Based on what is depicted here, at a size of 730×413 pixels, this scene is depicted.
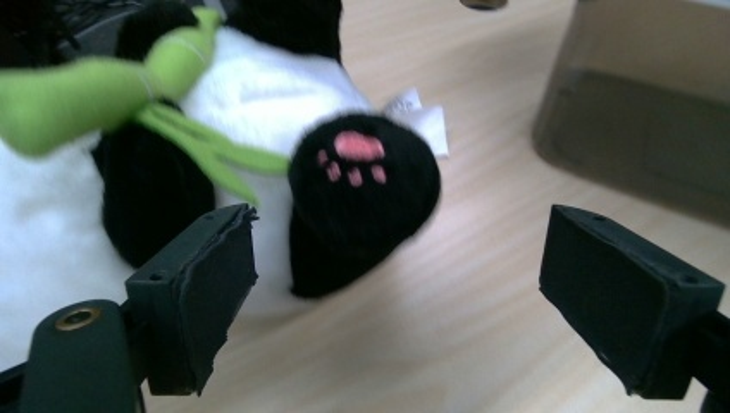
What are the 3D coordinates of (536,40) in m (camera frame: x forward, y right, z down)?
(0.337, 0.155, -0.151)

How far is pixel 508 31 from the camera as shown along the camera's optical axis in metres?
0.35

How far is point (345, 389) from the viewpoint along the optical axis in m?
0.17

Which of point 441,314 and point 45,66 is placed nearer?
point 441,314

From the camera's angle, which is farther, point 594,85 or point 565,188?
point 565,188

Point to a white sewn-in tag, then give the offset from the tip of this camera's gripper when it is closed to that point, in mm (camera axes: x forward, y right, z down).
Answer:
(420, 121), offset (163, 32, -71)

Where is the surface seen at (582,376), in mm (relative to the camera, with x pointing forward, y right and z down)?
(176, 103, 80)

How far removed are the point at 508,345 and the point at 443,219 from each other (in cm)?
7.8

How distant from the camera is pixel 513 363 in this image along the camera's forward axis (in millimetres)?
180

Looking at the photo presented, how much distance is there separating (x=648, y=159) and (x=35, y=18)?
190.6cm

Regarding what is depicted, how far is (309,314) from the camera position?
7.75 inches

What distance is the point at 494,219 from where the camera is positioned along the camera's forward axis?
0.23 metres

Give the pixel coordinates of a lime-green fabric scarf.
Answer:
(104, 86)

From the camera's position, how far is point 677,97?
0.18m

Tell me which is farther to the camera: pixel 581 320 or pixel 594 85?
pixel 594 85

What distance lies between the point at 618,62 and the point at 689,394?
158 mm

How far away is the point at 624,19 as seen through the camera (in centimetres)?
16.3

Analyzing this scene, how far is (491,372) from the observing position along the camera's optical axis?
17.8 centimetres

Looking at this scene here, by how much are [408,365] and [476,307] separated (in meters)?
0.05
